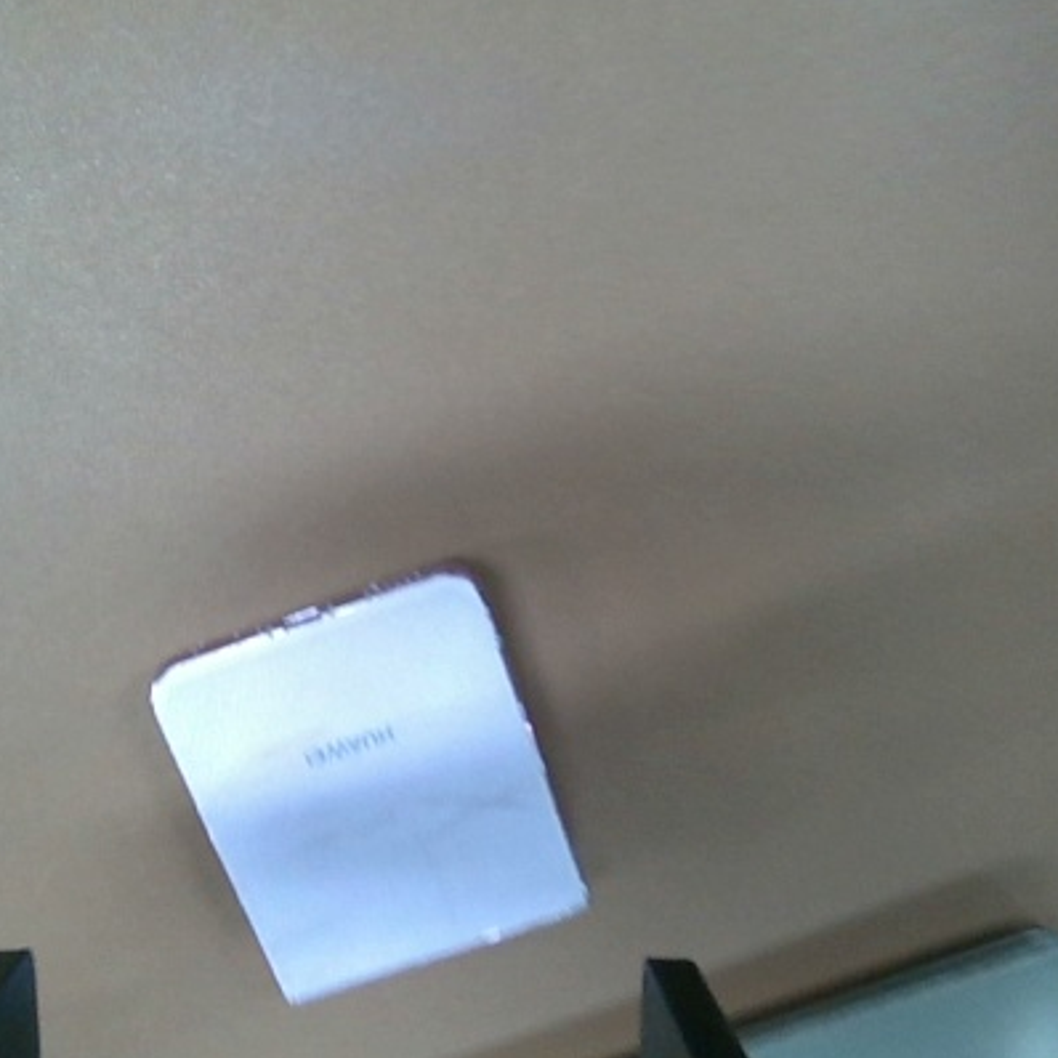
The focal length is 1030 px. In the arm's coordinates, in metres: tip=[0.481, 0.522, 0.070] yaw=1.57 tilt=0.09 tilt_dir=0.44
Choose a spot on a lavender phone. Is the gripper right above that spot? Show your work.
Lavender phone: pixel (362, 814)
Going straight down, the gripper lands at: (352, 824)
Offset right in the image ≈ 0.003 m
Offset up in the image ≈ 0.002 m
Image right, in the arm's axes = (cos(yaw), sin(yaw)) = (cos(1.57), sin(1.57)) = (0.001, 1.000)
Image up, in the arm's axes = (-sin(yaw), cos(yaw)) = (-1.000, 0.001)
Move = offset right · image right + offset up · image up = 0.003 · (0.001, 1.000) + 0.002 · (-1.000, 0.001) = (-0.002, 0.003) m
Target = tip + move = (0.481, 0.522) + (-0.002, 0.003) = (0.479, 0.525) m
Length of the move = √((-0.002)² + 0.003²) = 0.004 m
Lined up (within 0.02 m)? 0.004 < 0.02, so yes
